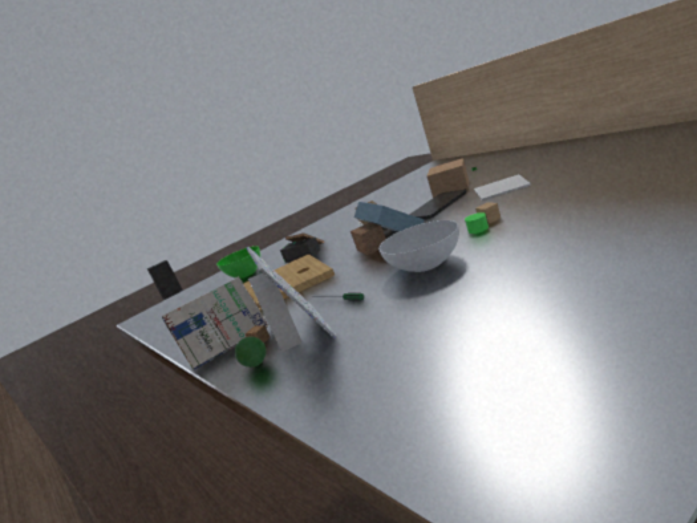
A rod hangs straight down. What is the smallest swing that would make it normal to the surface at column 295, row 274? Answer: 2 degrees
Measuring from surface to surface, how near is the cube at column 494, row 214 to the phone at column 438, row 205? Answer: 6 inches
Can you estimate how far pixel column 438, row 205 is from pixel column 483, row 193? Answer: 4 inches
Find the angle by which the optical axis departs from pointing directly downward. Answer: 73 degrees
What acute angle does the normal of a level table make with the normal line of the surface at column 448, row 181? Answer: 90 degrees
